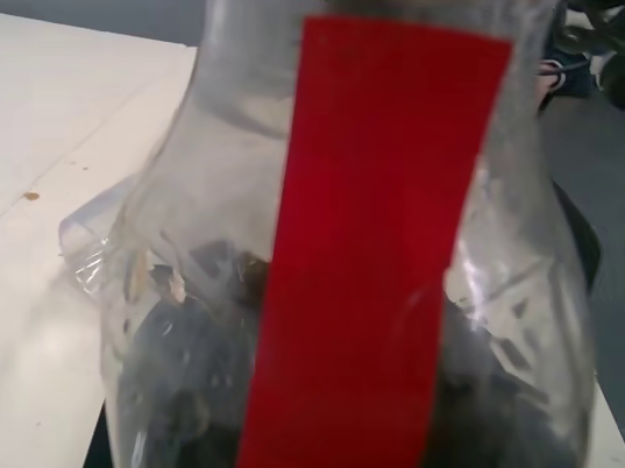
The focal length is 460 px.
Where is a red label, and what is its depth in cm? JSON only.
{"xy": [371, 242], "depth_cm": 5.6}
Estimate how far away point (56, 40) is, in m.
0.600
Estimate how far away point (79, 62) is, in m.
0.548
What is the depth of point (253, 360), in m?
0.062
